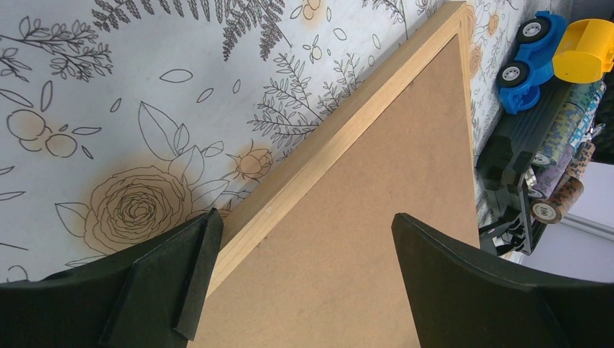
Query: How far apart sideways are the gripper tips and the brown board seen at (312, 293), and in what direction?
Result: Right by 0.5 cm
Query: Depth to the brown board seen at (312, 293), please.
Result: 20.4 cm
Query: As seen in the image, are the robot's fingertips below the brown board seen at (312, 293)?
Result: No
